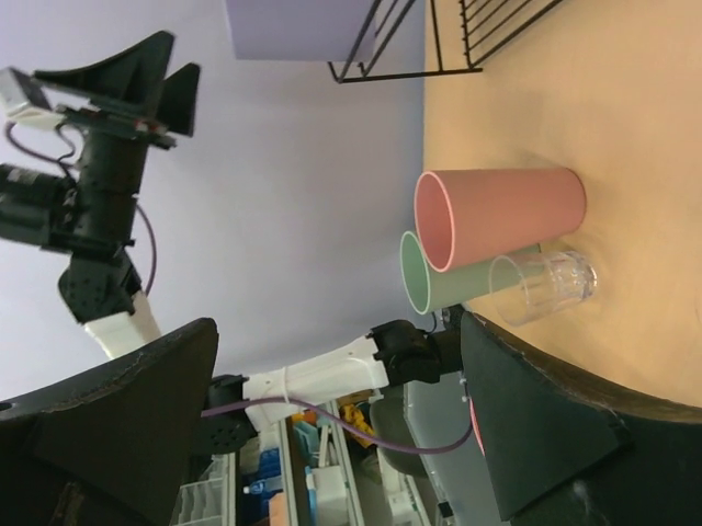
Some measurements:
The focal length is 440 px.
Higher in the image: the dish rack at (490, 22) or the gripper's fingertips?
The dish rack at (490, 22).
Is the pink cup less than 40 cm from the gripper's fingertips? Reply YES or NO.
YES.
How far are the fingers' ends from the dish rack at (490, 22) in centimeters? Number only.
43.0
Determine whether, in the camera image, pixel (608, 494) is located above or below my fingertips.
Below.
